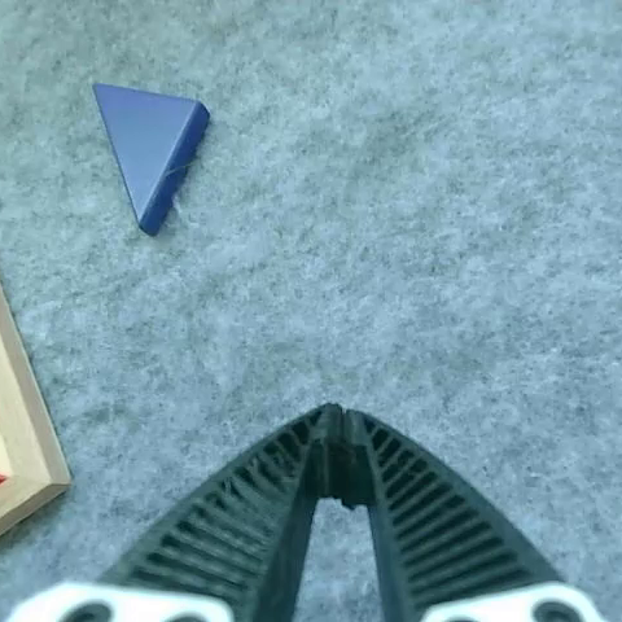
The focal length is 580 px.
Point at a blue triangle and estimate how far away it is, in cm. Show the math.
Location: (154, 130)
Opposite edges: (118, 161), (204, 132)
Apparent size = sqrt((204 - 118)**2 + (161 - 132)**2) = 91 px
Actual size ~ 2.9 cm
Distance = focal length * actual size / apparent size = 580 * 2.9 / 91 = 18.5 cm
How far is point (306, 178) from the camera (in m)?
0.184
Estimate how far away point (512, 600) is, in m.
0.078
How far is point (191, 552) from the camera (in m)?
0.087
